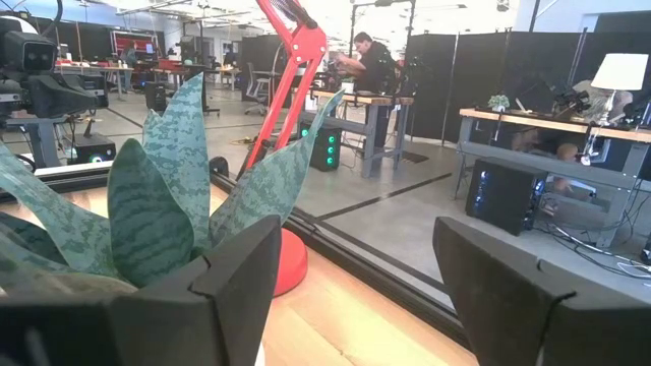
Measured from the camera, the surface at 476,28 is 4009 millimetres away.
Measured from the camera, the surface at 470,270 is 84 millimetres away.
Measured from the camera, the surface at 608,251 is 2304 millimetres away.
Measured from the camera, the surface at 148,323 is 44 millimetres away.
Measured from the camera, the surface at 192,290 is 61 millimetres away.
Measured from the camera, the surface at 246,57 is 4729 millimetres away.
